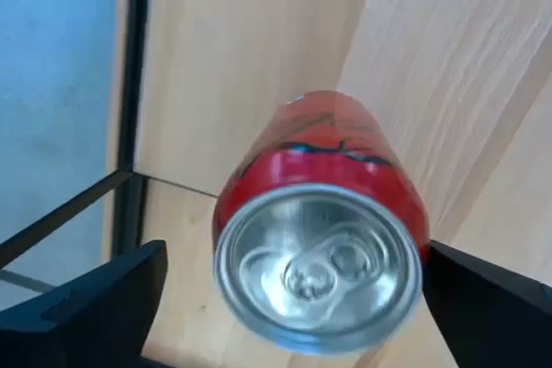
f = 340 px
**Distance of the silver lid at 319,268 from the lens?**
It's 9.1 cm away.

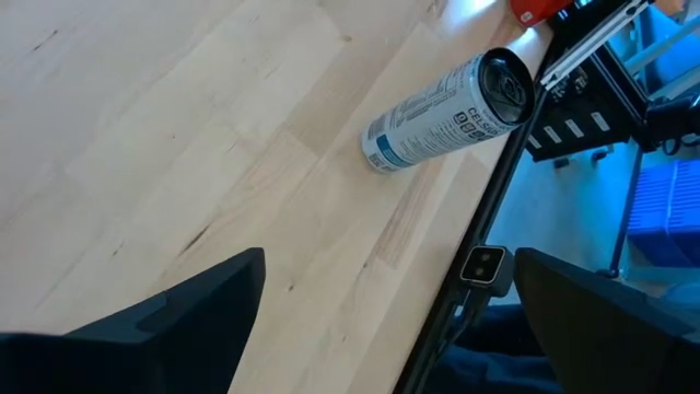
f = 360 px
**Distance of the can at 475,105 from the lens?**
It's 23.0 cm away.

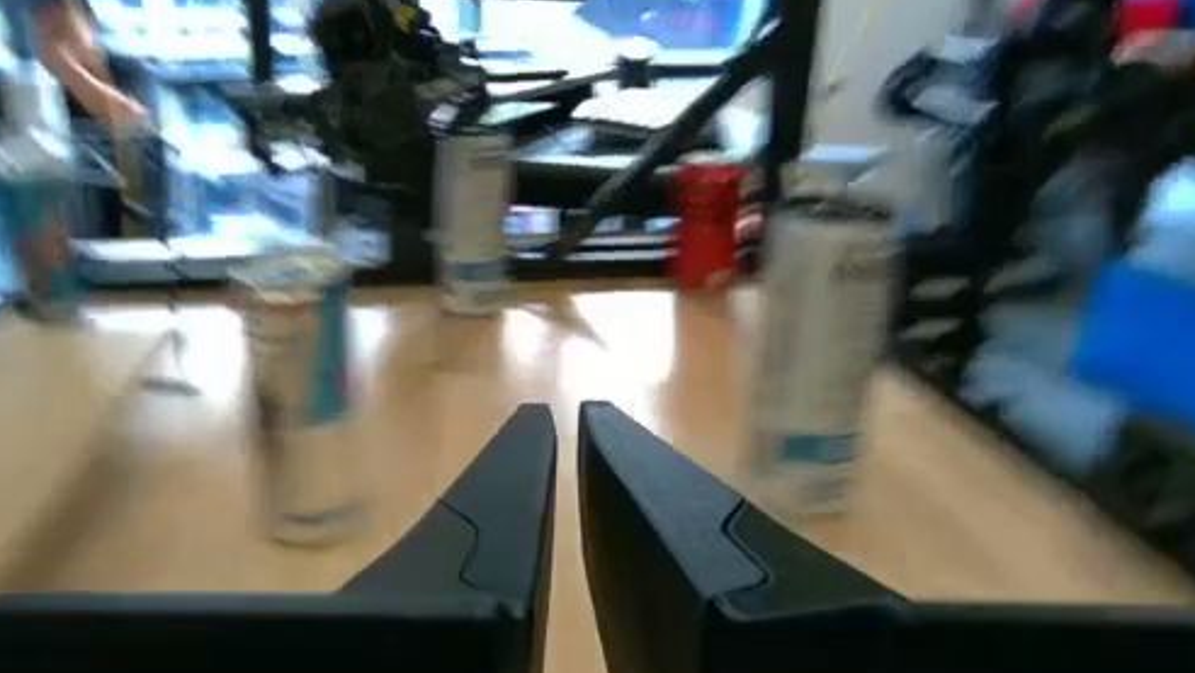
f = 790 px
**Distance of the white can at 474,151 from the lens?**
It's 63.4 cm away.

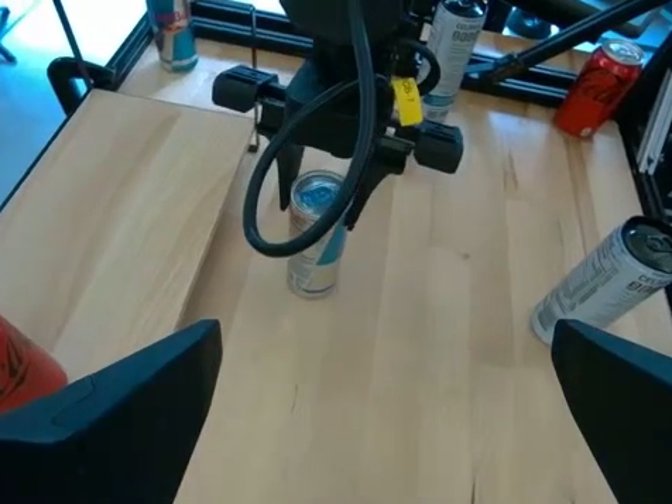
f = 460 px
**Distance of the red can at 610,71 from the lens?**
It's 57.3 cm away.

